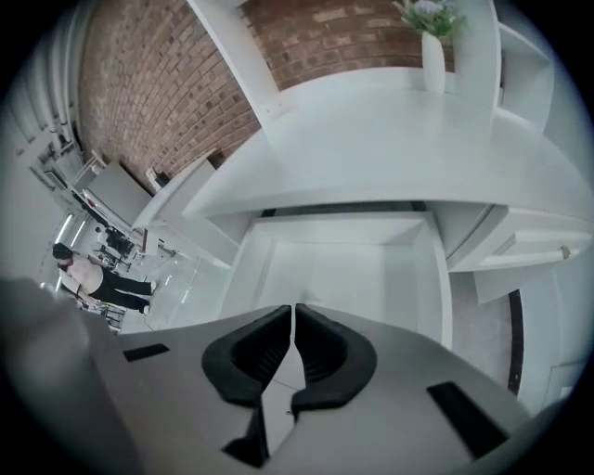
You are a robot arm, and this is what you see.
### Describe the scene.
A gripper with black fingertips is in front of white furniture with an open, mostly empty drawer. A white vase of flowers stands on the surface above, against a brick-patterned wall. On the left, a person in a light top and dark pants stands in the background.

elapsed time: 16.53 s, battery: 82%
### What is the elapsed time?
The elapsed time is 16.53 s.

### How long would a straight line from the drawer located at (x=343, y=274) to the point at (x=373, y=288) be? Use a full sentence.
The distance of the drawer located at (x=343, y=274) from the point at (x=373, y=288) is about 5.7 cm.

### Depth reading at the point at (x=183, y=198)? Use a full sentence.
The point at (x=183, y=198) appears at a camera distance of 60.8 cm.

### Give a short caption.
Gripper facing an open white drawer

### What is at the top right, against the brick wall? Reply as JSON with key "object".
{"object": "white vase with flowers"}

